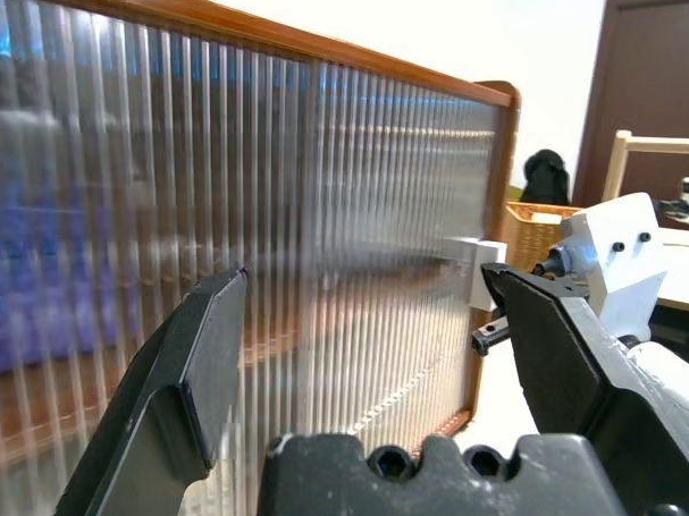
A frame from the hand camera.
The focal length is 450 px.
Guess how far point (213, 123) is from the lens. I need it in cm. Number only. 17.7
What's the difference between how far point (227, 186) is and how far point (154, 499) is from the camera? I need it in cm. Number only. 12.2
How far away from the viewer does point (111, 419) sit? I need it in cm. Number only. 6.4
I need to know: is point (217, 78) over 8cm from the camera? Yes
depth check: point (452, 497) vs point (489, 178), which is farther point (489, 178)
